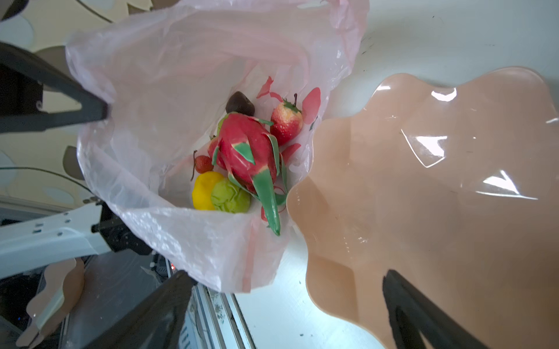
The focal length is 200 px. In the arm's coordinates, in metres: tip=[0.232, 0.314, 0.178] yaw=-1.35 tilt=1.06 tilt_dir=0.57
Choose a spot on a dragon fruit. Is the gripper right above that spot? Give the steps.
Dragon fruit: at (245, 149)
Going straight down, the gripper lands at: (354, 281)
Error right in the image: about -0.115 m
Error up in the image: about 0.161 m
Image right, in the arm's axes = (cos(yaw), sin(yaw)) = (cos(-1.35), sin(-1.35)) = (0.219, -0.976)
Image up, in the arm's axes = (-sin(yaw), cos(yaw)) = (0.976, 0.219)
Move = error right * image right + error up * image up = -0.115 * (0.219, -0.976) + 0.161 * (0.976, 0.219) = (0.132, 0.147) m
Target = tip + move = (0.232, 0.314) + (0.132, 0.147) = (0.364, 0.461) m
Distance to move = sqrt(0.132^2 + 0.147^2) = 0.198 m
Lined up (within 0.02 m)? 0.198 >= 0.02, so no
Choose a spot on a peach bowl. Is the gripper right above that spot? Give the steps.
Peach bowl: at (428, 192)
Going straight down, the gripper lands at: (354, 281)
Error right in the image: about 0.089 m
Error up in the image: about 0.081 m
Image right, in the arm's axes = (cos(yaw), sin(yaw)) = (cos(-1.35), sin(-1.35)) = (0.219, -0.976)
Image up, in the arm's axes = (-sin(yaw), cos(yaw)) = (0.976, 0.219)
Move = error right * image right + error up * image up = 0.089 * (0.219, -0.976) + 0.081 * (0.976, 0.219) = (0.099, -0.069) m
Target = tip + move = (0.232, 0.314) + (0.099, -0.069) = (0.331, 0.245) m
Distance to move = sqrt(0.099^2 + (-0.069)^2) = 0.121 m
Lined up (within 0.02 m)? 0.121 >= 0.02, so no
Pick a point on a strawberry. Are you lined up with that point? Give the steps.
Strawberry: at (286, 127)
Going straight down, the gripper lands at: (354, 281)
Error right in the image: about -0.074 m
Error up in the image: about 0.215 m
Image right, in the arm's axes = (cos(yaw), sin(yaw)) = (cos(-1.35), sin(-1.35)) = (0.219, -0.976)
Image up, in the arm's axes = (-sin(yaw), cos(yaw)) = (0.976, 0.219)
Move = error right * image right + error up * image up = -0.074 * (0.219, -0.976) + 0.215 * (0.976, 0.219) = (0.194, 0.119) m
Target = tip + move = (0.232, 0.314) + (0.194, 0.119) = (0.426, 0.433) m
Distance to move = sqrt(0.194^2 + 0.119^2) = 0.228 m
Lined up (within 0.02 m)? 0.228 >= 0.02, so no
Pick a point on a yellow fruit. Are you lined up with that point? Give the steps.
Yellow fruit: at (206, 181)
Going straight down, the gripper lands at: (354, 281)
Error right in the image: about -0.242 m
Error up in the image: about 0.159 m
Image right, in the arm's axes = (cos(yaw), sin(yaw)) = (cos(-1.35), sin(-1.35)) = (0.219, -0.976)
Image up, in the arm's axes = (-sin(yaw), cos(yaw)) = (0.976, 0.219)
Move = error right * image right + error up * image up = -0.242 * (0.219, -0.976) + 0.159 * (0.976, 0.219) = (0.102, 0.271) m
Target = tip + move = (0.232, 0.314) + (0.102, 0.271) = (0.334, 0.585) m
Distance to move = sqrt(0.102^2 + 0.271^2) = 0.290 m
Lined up (within 0.02 m)? 0.290 >= 0.02, so no
